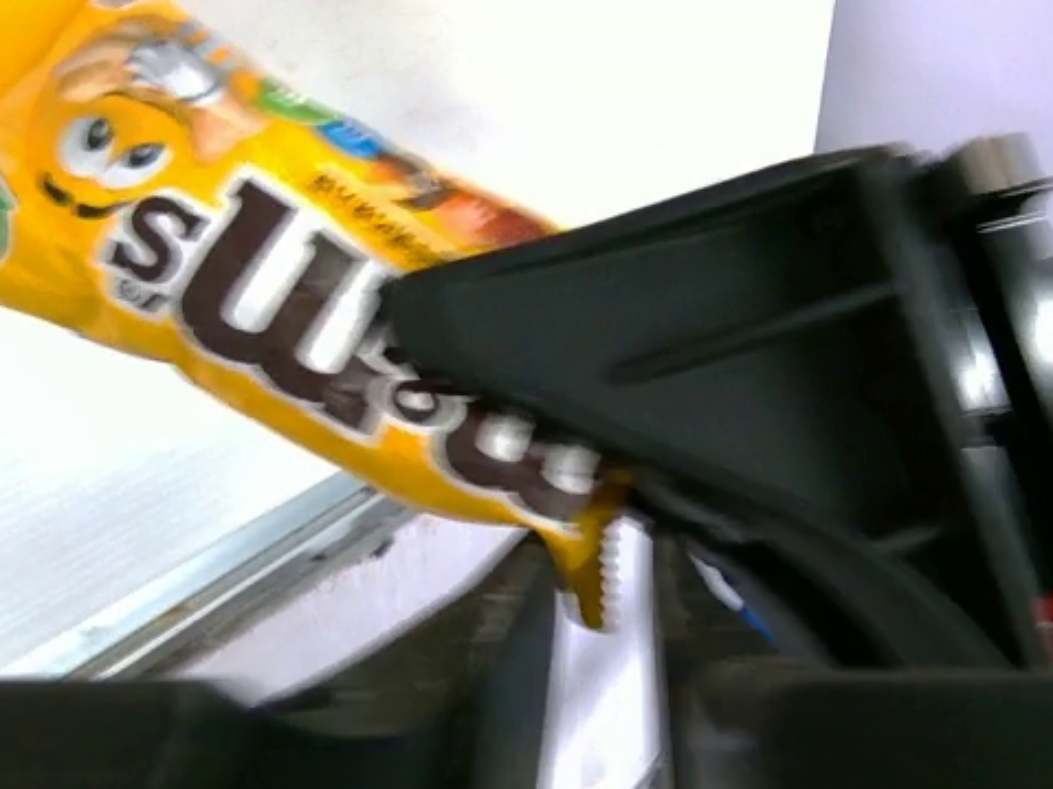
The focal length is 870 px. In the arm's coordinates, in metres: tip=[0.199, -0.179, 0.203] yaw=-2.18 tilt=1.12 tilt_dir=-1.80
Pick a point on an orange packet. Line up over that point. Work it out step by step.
Orange packet: pixel (150, 198)
Spot straight below the gripper: (603, 540)
Error right in the picture ≈ -0.024 m
Error up in the picture ≈ 0.057 m
Picture right, in the arm's axes = (cos(yaw), sin(yaw)) = (cos(-2.18), sin(-2.18)) = (-0.572, -0.820)
Picture up, in the arm's axes = (-sin(yaw), cos(yaw)) = (0.820, -0.572)
Move = error right × picture right + error up × picture up = -0.024 × (-0.572, -0.820) + 0.057 × (0.820, -0.572) = (0.060, -0.013) m
Target = tip + move = (0.199, -0.179) + (0.060, -0.013) = (0.259, -0.192) m
Distance to move = √(0.060² + (-0.013)²) = 0.061 m
Lined up already (within 0.02 m)? 0.061 ≥ 0.02, so no
